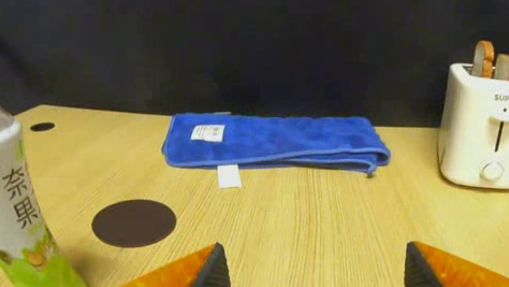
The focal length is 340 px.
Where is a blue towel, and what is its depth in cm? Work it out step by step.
Position in the image: (337, 143)
Edge pixels: (166, 138), (386, 146)
Apparent size = sqrt((386 - 166)^2 + (146 - 138)^2) = 220 px
Physical size: about 36.3 cm
Depth = focal length * physical size / apparent size = 340 * 36.3 / 220 = 56.1 cm
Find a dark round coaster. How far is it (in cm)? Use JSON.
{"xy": [132, 224], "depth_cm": 31.8}
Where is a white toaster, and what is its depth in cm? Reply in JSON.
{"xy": [491, 146], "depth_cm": 40.9}
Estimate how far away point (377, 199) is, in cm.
41.2
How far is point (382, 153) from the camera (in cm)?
52.6
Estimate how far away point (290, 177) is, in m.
0.472
